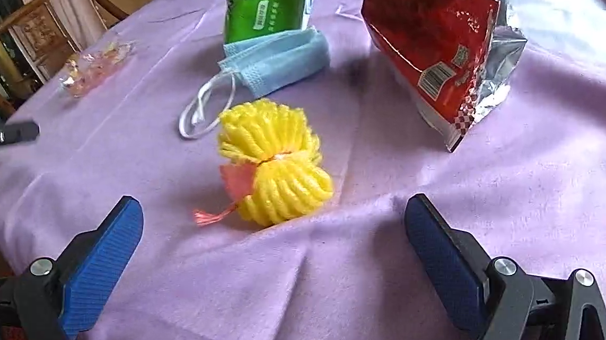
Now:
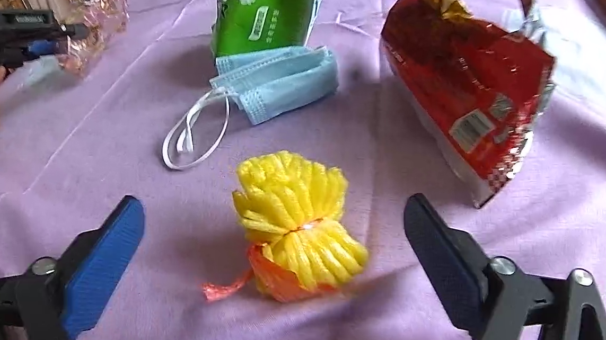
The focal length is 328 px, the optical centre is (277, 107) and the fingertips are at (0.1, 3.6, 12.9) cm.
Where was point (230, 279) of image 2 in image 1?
[219, 209]
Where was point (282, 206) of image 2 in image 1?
[250, 137]
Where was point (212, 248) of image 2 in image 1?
[213, 192]
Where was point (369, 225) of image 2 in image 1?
[347, 169]
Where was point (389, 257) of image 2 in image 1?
[362, 192]
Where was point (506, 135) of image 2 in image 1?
[465, 79]
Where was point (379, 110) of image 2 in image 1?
[365, 79]
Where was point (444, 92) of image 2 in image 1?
[412, 52]
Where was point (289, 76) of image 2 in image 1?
[283, 52]
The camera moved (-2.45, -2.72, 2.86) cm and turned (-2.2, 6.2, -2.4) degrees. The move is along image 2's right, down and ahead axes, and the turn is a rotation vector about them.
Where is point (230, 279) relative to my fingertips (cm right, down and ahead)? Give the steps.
Match in image 1: (219, 209)
Lens distortion: too large to triangulate
Depth ≈ 12.4 cm
Right of the camera ≈ -2.0 cm
Down from the camera ≈ 7.3 cm
Offset = (right, down, depth) - fingertips = (-2.0, 7.3, 12.4) - (0.1, 3.6, 12.9) = (-2.1, 3.7, -0.5) cm
Between the fingers? no
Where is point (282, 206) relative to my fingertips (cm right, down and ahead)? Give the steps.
Match in image 1: (250, 137)
Lens distortion: small
Without the rotation = (250, 137) rotated by (2.2, -6.2, 2.4) degrees = (213, 123)
Disparity in y = 123 - 206 = -83 px
Pixels from centre = 123 - 107 = 16 px
Depth = (focal length × move down - pixels from centre × move ahead) / disparity = (328 × (-2.72) - 16 × 2.86) / (-83) = (-892.16 - 45.76) / (-83) = -937.92 / (-83) = 11.3 cm
Right of the camera = (x - centre x) × depth / focal length = (282 - 277) × 11.3 / 328 = 0.2 cm
Down from the camera = (y - centre y) × depth / focal length = (206 - 107) × 11.3 / 328 = 3.4 cm
Offset = (right, down, depth) - fingertips = (0.2, 3.4, 11.3) - (0.1, 3.6, 12.9) = (0.1, -0.2, -1.6) cm
Between the fingers? yes
